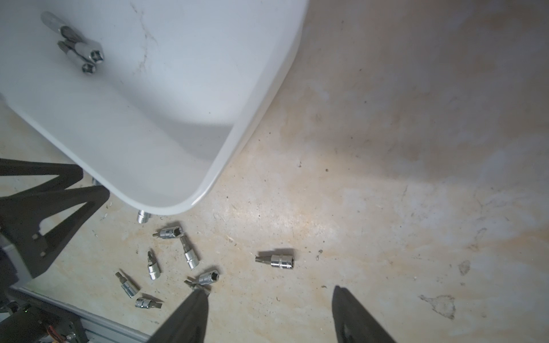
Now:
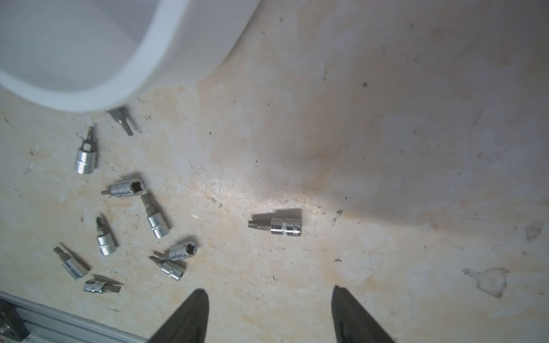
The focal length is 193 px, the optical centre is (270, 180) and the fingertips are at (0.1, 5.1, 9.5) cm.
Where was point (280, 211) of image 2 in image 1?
[278, 250]
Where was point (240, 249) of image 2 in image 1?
[251, 276]
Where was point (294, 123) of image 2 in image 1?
[283, 192]
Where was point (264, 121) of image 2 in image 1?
[263, 190]
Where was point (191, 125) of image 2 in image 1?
[214, 191]
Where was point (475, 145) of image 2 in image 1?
[408, 208]
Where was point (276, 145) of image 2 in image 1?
[272, 205]
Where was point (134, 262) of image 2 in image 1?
[172, 284]
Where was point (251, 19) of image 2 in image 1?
[252, 134]
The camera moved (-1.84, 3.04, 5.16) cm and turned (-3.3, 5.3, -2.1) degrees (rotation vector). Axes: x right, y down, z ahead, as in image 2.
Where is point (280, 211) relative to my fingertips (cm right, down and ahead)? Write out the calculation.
Match in image 1: (278, 250)
Lens distortion: small, but non-square pixels can throw off triangulation
Depth ≈ 13.3 cm
Right of the camera = (x − centre x) × depth / focal length = (280 − 270) × 13.3 / 193 = 0.7 cm
Down from the camera = (y − centre y) × depth / focal length = (211 − 180) × 13.3 / 193 = 2.1 cm
From the fingertips = (right, down, depth) − fingertips = (0.7, 2.1, 13.3) − (0.1, 5.1, 9.5) = (0.6, -3.0, 3.8) cm
Would closing now pinch that exact spot? no
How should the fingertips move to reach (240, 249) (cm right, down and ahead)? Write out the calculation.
Match in image 1: (251, 276)
Lens distortion: small, but non-square pixels can throw off triangulation
Depth ≈ 15.3 cm
Right of the camera ≈ -2.4 cm
Down from the camera ≈ 5.1 cm
From the fingertips = (right, down, depth) − fingertips = (-2.4, 5.1, 15.3) − (0.1, 5.1, 9.5) = (-2.5, 0.0, 5.8) cm
Would closing now pinch that exact spot? no
